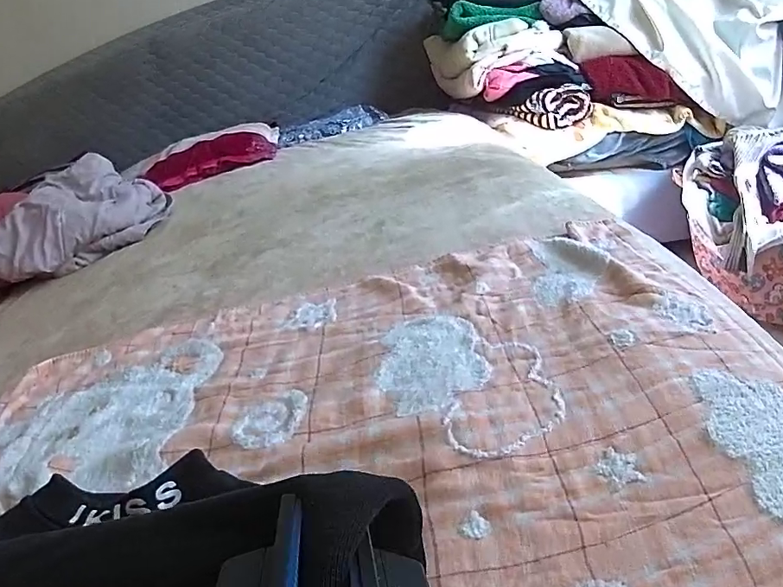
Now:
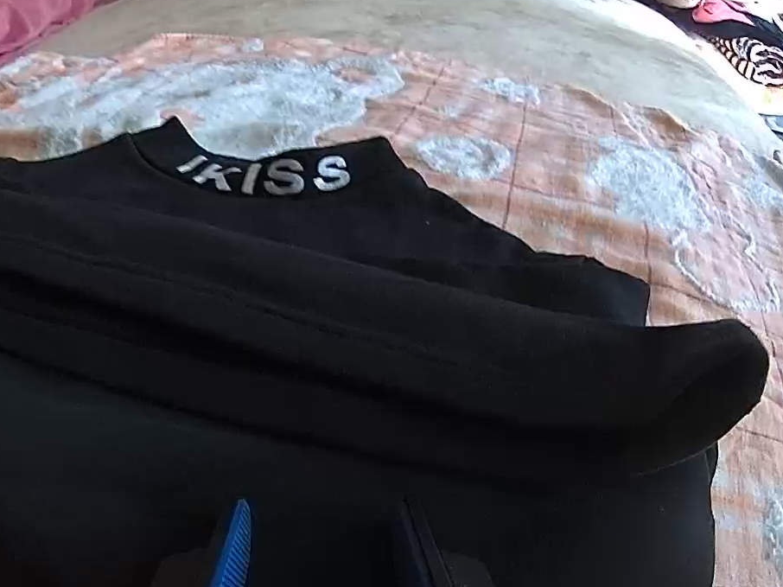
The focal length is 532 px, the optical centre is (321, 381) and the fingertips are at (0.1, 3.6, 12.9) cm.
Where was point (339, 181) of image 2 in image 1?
[174, 500]
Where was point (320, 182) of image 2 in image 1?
[161, 505]
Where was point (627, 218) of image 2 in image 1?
[403, 419]
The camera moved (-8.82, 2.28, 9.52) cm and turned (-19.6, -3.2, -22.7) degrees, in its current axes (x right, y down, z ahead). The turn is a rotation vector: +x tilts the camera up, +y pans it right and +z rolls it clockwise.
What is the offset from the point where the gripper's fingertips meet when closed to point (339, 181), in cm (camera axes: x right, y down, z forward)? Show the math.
Match in image 1: (174, 500)
Lens distortion: too large to triangulate
Depth ≈ 25.2 cm
Right of the camera ≈ 0.9 cm
Down from the camera ≈ -9.9 cm
From the fingertips = (right, down, depth) − fingertips = (0.9, -9.9, 25.2) − (0.1, 3.6, 12.9) = (0.8, -13.5, 12.3) cm
Between the fingers? no
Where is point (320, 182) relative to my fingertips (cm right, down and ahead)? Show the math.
Match in image 1: (161, 505)
Lens distortion: too large to triangulate
Depth ≈ 25.1 cm
Right of the camera ≈ -0.1 cm
Down from the camera ≈ -9.8 cm
From the fingertips = (right, down, depth) − fingertips = (-0.1, -9.8, 25.1) − (0.1, 3.6, 12.9) = (-0.2, -13.4, 12.2) cm
Between the fingers? no
